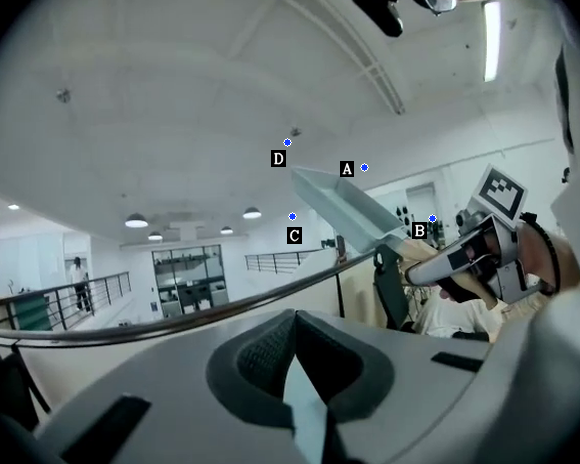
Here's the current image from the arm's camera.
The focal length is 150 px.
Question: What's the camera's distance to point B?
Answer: roughly 3.57 m

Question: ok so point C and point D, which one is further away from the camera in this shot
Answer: point C

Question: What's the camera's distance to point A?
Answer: roughly 2.93 m

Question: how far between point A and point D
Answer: roughly 1.81 m

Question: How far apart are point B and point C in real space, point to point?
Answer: roughly 4.41 m

